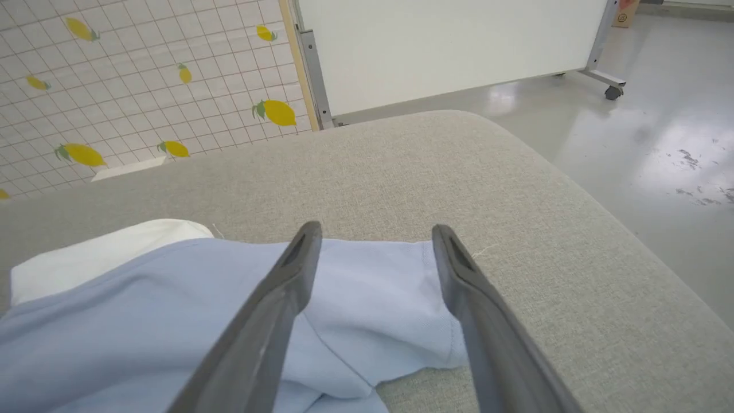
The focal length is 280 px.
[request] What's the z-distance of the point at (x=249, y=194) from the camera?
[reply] Around 30.9 centimeters.
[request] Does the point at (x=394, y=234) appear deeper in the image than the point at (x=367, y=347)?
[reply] Yes.
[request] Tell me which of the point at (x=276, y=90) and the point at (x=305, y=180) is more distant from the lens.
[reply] The point at (x=276, y=90).
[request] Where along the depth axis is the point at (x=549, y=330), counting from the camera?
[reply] Around 18.6 centimeters.
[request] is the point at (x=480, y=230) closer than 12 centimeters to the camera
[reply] No.
